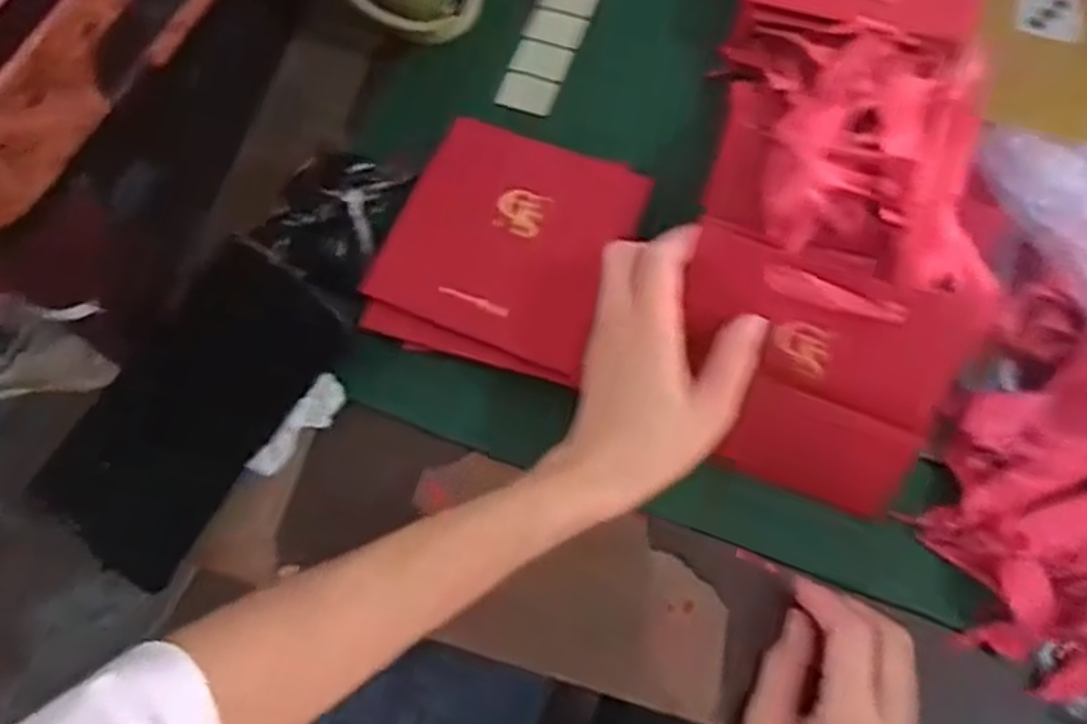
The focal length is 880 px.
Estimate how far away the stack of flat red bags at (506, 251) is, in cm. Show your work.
Edges: (375, 256), (586, 341)
Physical size: about 14.3 cm
Size in the image = sqrt((586 - 375)^2 + (341 - 256)^2) = 227 px
Distance from the camera = focal length * physical size / size in the image = 880 * 14.3 / 227 = 55.4 cm
